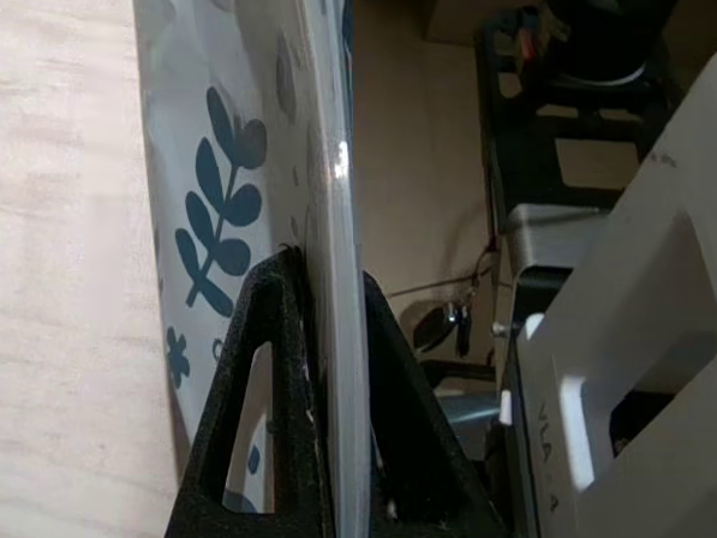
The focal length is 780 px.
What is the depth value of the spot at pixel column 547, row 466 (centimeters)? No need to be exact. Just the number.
44
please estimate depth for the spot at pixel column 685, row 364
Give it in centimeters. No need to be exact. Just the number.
44
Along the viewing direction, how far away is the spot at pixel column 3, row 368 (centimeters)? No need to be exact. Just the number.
26
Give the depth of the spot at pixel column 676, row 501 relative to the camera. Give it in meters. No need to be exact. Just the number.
0.30
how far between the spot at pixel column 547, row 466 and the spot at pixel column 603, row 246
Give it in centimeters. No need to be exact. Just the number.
13
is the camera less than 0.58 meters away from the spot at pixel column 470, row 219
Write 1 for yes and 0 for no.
0
